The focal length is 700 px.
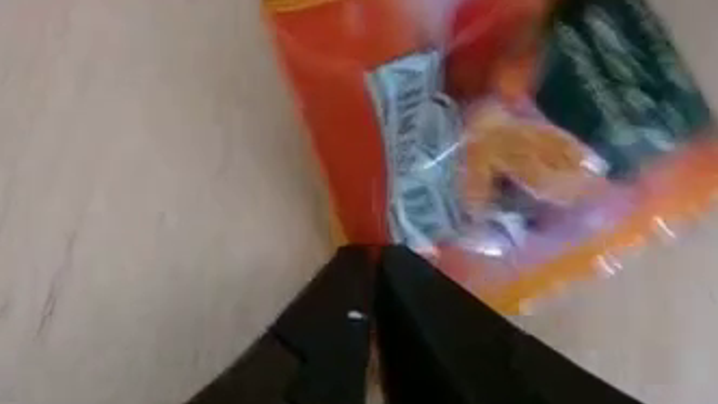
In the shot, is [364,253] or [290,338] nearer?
[290,338]

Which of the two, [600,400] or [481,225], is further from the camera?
[481,225]

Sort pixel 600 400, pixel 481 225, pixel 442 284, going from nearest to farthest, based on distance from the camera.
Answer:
pixel 600 400 → pixel 442 284 → pixel 481 225

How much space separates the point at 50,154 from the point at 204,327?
0.04 metres

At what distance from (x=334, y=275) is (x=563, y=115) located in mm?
53

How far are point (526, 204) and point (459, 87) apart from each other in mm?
23

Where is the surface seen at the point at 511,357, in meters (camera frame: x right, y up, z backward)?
(0.015, -0.015, -0.071)

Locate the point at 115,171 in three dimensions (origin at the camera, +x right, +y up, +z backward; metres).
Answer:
(-0.039, 0.005, -0.108)

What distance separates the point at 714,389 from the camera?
0.403ft

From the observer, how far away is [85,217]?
0.345 feet

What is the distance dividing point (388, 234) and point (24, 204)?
0.06 m

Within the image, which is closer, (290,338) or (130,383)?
(290,338)

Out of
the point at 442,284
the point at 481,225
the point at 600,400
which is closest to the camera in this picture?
the point at 600,400

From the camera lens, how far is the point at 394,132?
0.11 metres

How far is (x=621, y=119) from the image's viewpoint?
0.12m

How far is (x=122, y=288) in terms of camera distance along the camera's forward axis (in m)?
0.10

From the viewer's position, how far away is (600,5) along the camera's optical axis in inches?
4.83

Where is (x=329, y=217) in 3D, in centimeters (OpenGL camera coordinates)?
(-0.5, -0.2, -11.4)

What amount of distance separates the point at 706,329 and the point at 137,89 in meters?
0.10

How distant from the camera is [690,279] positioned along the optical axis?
128 mm

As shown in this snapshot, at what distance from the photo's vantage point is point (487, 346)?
0.240ft

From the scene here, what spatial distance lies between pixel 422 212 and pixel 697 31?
7.7 centimetres

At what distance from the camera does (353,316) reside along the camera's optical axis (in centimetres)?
8.0
